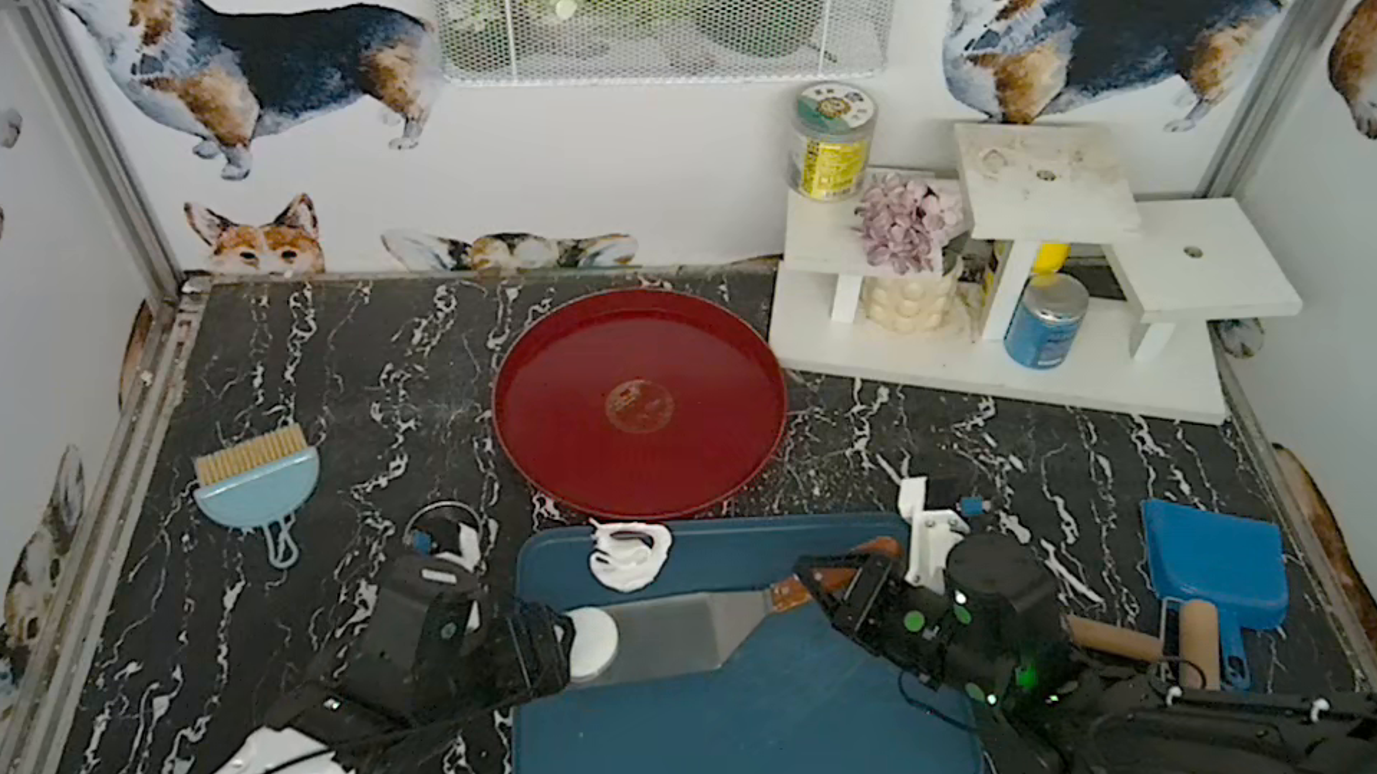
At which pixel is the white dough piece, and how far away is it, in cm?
(626, 556), 98.6 cm
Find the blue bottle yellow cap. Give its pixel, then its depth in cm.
(1046, 320), 107.8 cm
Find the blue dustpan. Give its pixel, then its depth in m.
(1192, 555), 1.003 m
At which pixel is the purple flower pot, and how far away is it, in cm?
(913, 230), 96.7 cm
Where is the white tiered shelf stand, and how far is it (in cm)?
(1038, 270), 108.7 cm
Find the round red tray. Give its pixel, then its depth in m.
(639, 402), 1.119 m
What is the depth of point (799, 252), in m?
1.040
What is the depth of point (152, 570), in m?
1.003
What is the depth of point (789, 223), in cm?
106.7
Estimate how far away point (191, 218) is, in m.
1.211
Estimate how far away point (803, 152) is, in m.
1.056
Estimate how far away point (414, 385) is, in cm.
114.1
